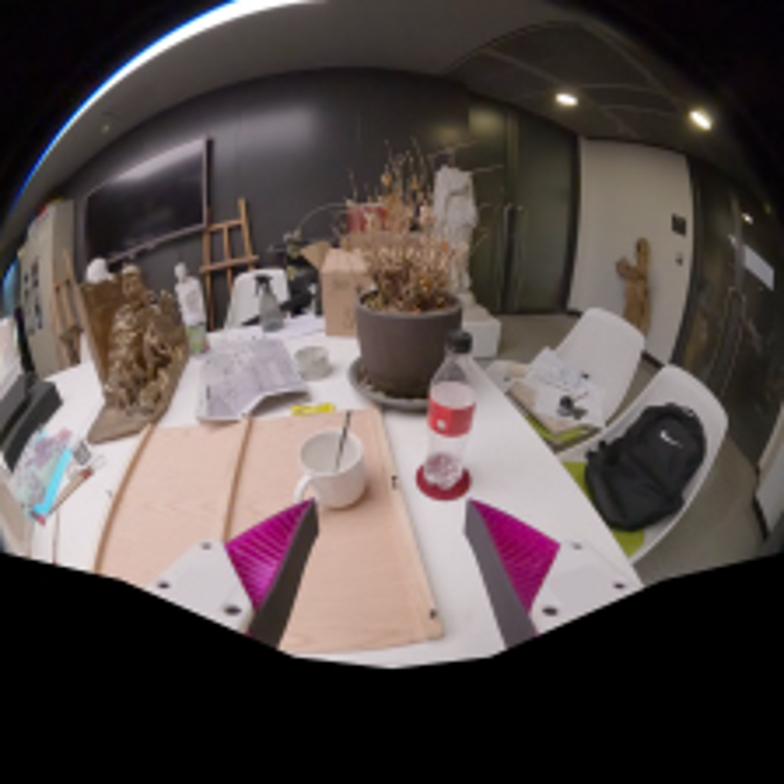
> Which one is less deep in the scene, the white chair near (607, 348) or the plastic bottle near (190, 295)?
the white chair
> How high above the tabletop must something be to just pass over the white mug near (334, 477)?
around 9.0 centimeters
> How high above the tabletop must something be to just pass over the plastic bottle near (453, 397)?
around 23.9 centimeters
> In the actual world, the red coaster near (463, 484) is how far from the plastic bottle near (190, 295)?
around 225.3 centimeters
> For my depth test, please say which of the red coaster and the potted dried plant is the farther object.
the potted dried plant
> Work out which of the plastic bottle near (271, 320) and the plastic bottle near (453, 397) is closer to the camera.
the plastic bottle near (453, 397)
